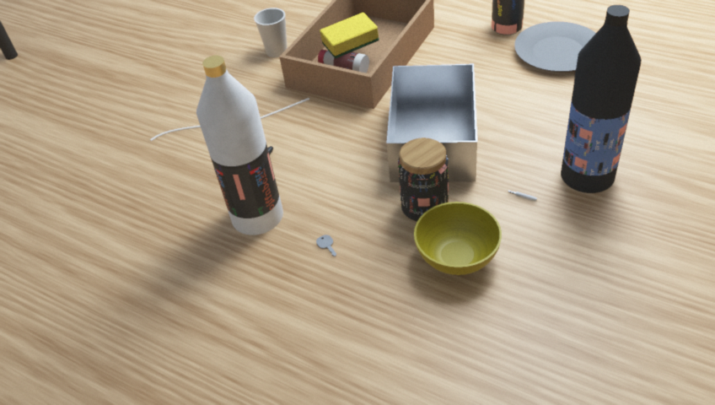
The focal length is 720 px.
Which sits in front relative to the camera, the bin at column 434, row 115 or pixel column 566, row 275?
(a) the bin at column 434, row 115
(b) pixel column 566, row 275
Answer: (b)
Is the distance from the camera to the key at column 325, row 243 greater than the distance to the cup at column 272, row 30?
(a) Yes
(b) No
Answer: (b)
Estimate the distance between the camera and pixel column 530, row 61.
(a) 3.1 m
(b) 1.4 m
Answer: (b)
Report the point-to-point distance between the jar at column 422, row 176 and the cup at column 272, row 30.
(a) 1.1 m
(b) 0.3 m
(c) 0.6 m
(d) 0.2 m
Answer: (c)
